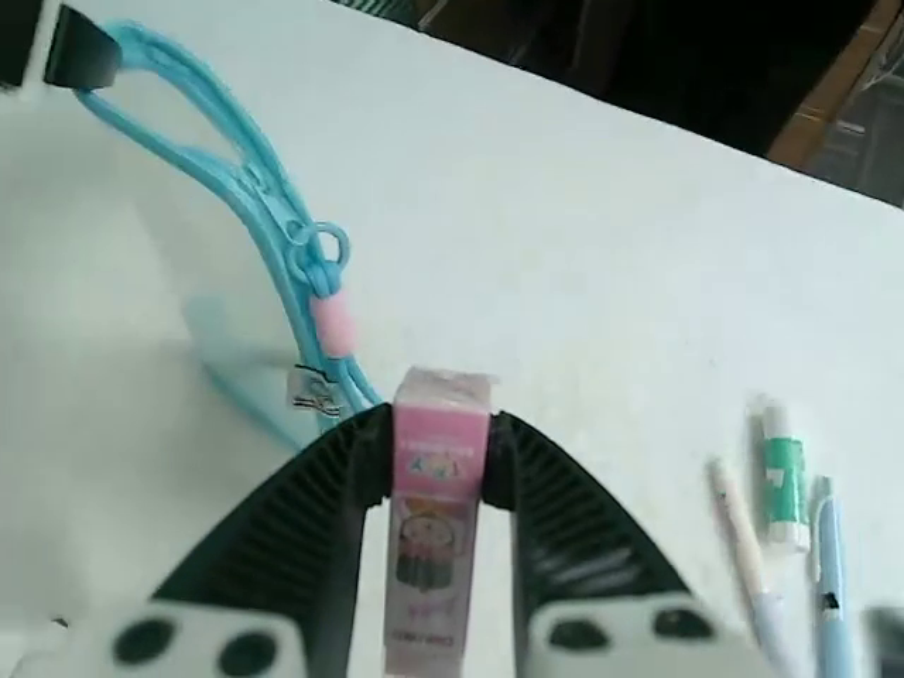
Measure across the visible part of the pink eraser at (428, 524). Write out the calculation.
True size ≈ 1.8 cm
Edge pixels: (390, 523), (475, 527)
Apparent size = √((475 − 390)² + (527 − 523)²) = 85 px
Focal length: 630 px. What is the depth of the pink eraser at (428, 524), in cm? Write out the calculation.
Depth = focal length × true size / apparent size = 630 × 1.8 / 85 = 13.3 cm
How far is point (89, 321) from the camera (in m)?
0.41
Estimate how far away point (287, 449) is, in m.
0.38
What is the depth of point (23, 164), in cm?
47.8
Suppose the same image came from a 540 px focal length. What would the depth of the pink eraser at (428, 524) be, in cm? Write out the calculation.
Depth = focal length × true size / apparent size = 540 × 1.8 / 85 = 11.4 cm
